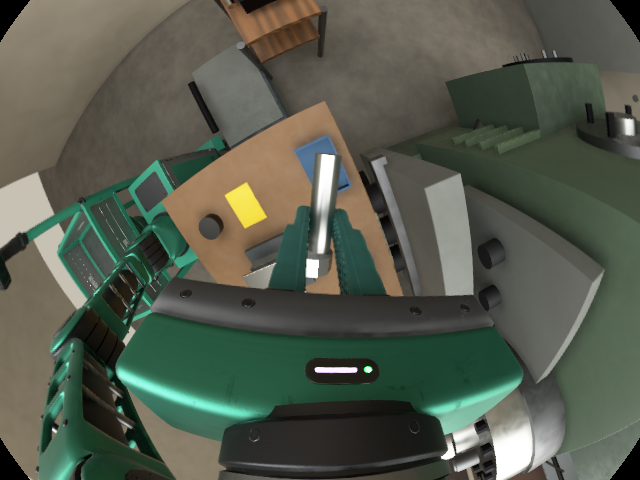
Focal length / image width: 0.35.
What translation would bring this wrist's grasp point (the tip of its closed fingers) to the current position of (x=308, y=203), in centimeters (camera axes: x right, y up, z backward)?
(-3.1, 7.6, -37.8)

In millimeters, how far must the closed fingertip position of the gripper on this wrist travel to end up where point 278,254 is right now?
93

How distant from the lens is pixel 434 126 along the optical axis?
1.260 meters

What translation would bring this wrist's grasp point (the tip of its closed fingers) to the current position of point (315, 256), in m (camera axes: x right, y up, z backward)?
(-0.005, -0.033, 0.010)

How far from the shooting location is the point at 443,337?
0.202 ft

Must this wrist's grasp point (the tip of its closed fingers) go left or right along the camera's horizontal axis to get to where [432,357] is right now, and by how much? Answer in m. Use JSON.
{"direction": "right", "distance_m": 0.032}

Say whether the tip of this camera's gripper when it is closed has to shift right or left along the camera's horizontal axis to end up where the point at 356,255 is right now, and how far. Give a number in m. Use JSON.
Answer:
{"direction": "right", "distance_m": 0.020}

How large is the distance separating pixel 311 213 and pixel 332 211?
0.018 m

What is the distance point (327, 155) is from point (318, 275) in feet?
0.335

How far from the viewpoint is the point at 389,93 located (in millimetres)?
1175

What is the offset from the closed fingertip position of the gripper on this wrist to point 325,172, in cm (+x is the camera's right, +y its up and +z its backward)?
(0.3, 3.4, 3.6)

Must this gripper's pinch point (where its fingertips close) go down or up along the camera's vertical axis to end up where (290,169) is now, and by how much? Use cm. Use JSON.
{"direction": "up", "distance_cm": 15.7}

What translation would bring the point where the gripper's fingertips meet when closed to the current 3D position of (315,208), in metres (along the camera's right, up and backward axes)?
(-0.005, 0.007, 0.021)

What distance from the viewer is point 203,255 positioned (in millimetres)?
652

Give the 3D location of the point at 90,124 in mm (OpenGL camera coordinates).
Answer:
(-2053, 1033, -1076)

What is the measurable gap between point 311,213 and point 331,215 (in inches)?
0.67

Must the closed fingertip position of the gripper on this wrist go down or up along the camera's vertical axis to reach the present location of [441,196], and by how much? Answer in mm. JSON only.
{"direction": "up", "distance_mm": 48}

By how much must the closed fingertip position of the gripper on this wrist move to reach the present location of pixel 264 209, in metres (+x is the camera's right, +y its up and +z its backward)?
(-0.149, 0.063, -0.383)

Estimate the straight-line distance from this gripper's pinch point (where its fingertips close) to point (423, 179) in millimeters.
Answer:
226

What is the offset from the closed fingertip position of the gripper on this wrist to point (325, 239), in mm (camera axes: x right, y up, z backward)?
(4, -18, 9)
